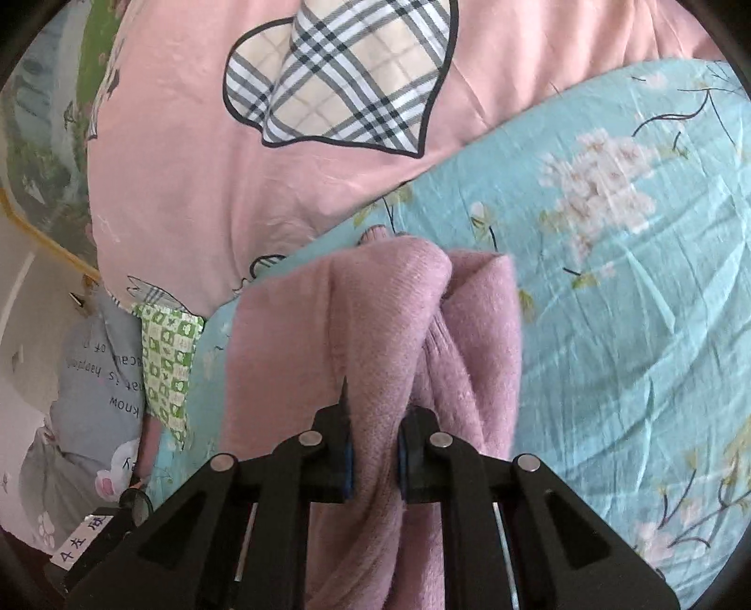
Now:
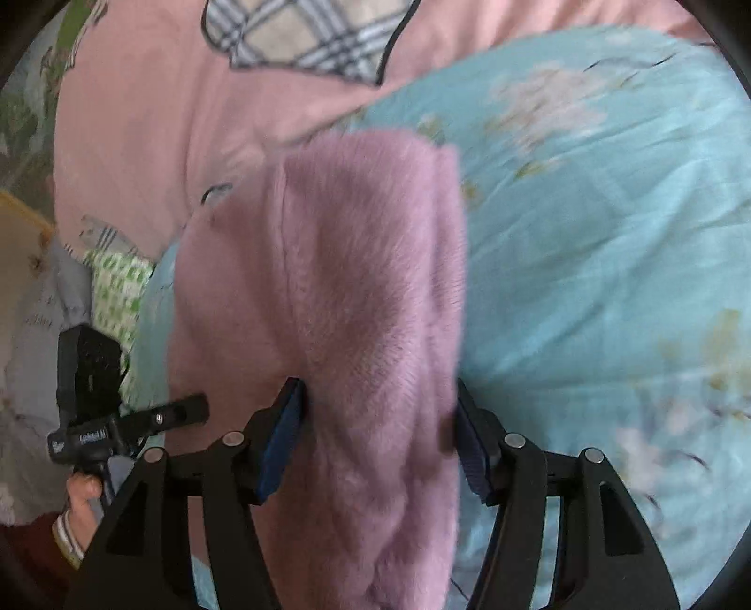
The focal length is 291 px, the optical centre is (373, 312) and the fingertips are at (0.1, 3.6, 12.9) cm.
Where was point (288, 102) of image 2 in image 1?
[329, 176]
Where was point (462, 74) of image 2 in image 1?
[507, 145]
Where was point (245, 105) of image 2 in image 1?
[284, 180]
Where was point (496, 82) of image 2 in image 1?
[545, 161]
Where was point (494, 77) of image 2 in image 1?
[541, 153]
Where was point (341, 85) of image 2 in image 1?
[382, 156]
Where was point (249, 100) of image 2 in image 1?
[287, 174]
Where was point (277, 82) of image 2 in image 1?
[314, 156]
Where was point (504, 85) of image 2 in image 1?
[554, 162]
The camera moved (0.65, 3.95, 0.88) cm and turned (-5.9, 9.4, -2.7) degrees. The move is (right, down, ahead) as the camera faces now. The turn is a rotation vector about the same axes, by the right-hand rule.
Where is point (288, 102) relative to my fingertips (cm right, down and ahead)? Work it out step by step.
Same point in image 1: (329, 176)
Lens distortion: too large to triangulate
Depth by eye ≈ 18.5 cm
Right of the camera ≈ -6.9 cm
Down from the camera ≈ -17.3 cm
Offset = (right, down, depth) - fingertips = (-6.9, -17.3, 18.5) - (0.1, 3.6, 12.9) = (-7.0, -20.9, 5.6) cm
Between the fingers? no
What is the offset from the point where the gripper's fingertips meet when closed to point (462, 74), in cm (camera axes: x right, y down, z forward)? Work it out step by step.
Same point in image 1: (507, 145)
Lens distortion: too large to triangulate
Depth by eye ≈ 12.9 cm
Right of the camera ≈ 5.5 cm
Down from the camera ≈ -14.8 cm
Offset = (right, down, depth) - fingertips = (5.5, -14.8, 12.9) - (0.1, 3.6, 12.9) = (5.4, -18.4, 0.0) cm
Between the fingers? no
